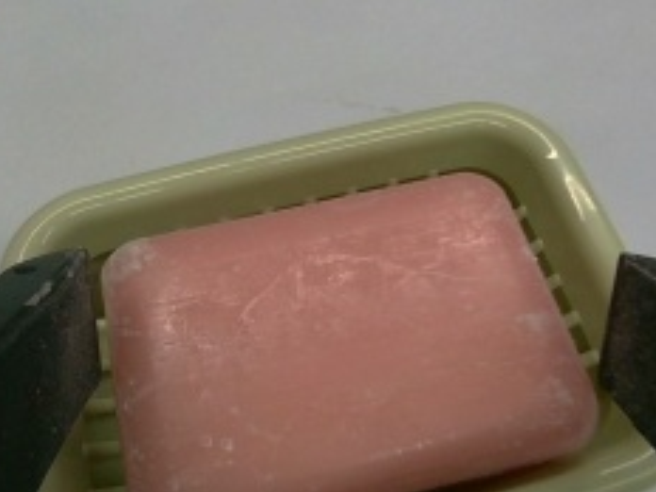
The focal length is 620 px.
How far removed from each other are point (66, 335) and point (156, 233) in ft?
0.171

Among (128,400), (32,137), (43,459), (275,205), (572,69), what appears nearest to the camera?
(43,459)

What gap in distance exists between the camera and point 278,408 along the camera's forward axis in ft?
0.315

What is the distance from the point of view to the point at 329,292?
104 mm

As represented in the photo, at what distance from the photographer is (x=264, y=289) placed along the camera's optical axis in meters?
0.103

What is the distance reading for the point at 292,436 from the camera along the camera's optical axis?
3.72 inches

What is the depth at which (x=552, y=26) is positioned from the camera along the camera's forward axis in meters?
0.196

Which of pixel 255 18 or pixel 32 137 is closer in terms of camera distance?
pixel 32 137

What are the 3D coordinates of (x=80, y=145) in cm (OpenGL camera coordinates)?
(-6.9, 2.8, -16.7)

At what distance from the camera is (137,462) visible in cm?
9.4

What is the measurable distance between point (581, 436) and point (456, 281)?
0.032 m

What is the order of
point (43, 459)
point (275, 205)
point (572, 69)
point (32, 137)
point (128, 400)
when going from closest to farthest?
point (43, 459) → point (128, 400) → point (275, 205) → point (32, 137) → point (572, 69)

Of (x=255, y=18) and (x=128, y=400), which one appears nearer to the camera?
(x=128, y=400)

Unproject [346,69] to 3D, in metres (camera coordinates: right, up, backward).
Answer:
(0.005, 0.053, -0.184)

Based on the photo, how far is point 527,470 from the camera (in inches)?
4.24

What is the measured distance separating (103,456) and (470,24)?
6.43 inches

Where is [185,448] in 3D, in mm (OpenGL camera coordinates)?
(-22, -31, -93)

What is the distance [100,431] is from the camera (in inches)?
3.85

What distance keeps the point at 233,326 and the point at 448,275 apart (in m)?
0.038

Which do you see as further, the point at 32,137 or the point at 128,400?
the point at 32,137

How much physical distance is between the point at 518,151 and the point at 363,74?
6.3 cm

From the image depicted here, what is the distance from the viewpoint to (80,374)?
92 mm

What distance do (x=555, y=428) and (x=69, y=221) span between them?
98mm
